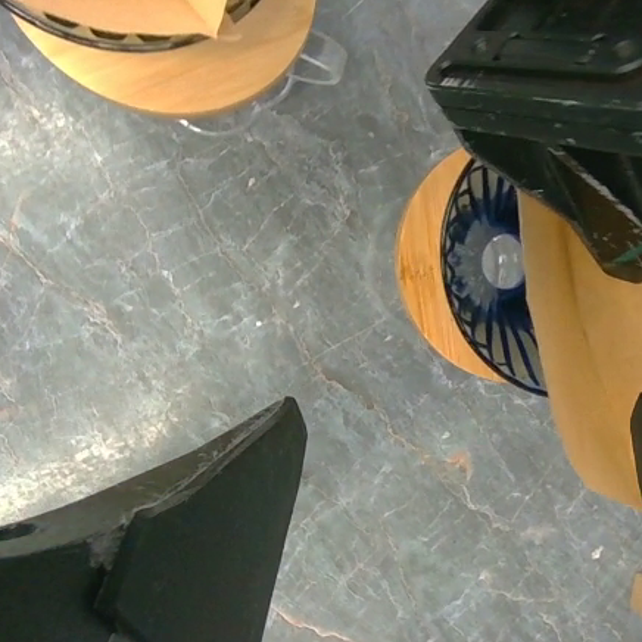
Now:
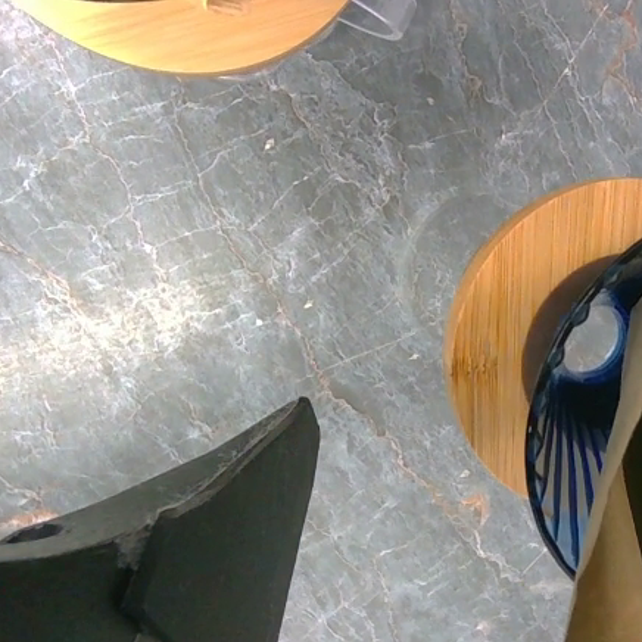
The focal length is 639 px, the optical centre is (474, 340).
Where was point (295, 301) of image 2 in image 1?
[286, 302]
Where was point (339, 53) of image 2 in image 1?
[296, 107]
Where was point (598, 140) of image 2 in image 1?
hidden
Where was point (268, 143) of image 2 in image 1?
[250, 181]
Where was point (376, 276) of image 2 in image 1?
[348, 275]
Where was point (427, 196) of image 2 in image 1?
[380, 207]
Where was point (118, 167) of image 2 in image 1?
[137, 212]
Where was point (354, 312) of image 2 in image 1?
[334, 307]
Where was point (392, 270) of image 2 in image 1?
[360, 269]
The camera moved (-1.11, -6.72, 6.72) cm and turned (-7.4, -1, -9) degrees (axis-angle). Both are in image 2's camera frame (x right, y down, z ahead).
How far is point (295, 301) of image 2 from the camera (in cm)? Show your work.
In image 1: (286, 302)
Lens distortion: small
With the camera's turn undone = (286, 302) rotated by (7.4, 1, 9) degrees = (309, 190)
Shift in y = 190 - 301 = -111 px
Pixels from centre = 190 - 340 = -150 px
Depth = (focal length · move down - pixels from centre · move ahead) / shift = (639 · (-6.72) - (-150) · 6.72) / (-111) = (-4294.08 - (-1008)) / (-111) = -3286.08 / (-111) = 29.6 cm
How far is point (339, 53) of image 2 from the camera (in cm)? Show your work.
In image 1: (296, 107)
Lens distortion: small
With the camera's turn undone = (296, 107) rotated by (7.4, 1, 9) degrees = (345, -16)
Shift in y = -16 - 53 = -69 px
Pixels from centre = -16 - 340 = -356 px
Depth = (focal length · move down - pixels from centre · move ahead) / shift = (639 · (-6.72) - (-356) · 6.72) / (-69) = (-4294.08 - (-2392.32)) / (-69) = -1901.76 / (-69) = 27.6 cm
